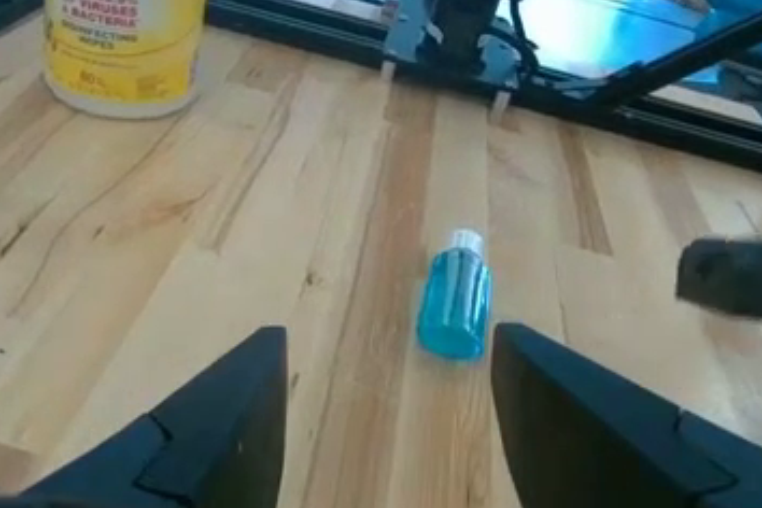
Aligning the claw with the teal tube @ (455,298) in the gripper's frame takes 2.1 inches right and 4.1 inches down.
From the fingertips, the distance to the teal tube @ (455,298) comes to 10.4 inches.
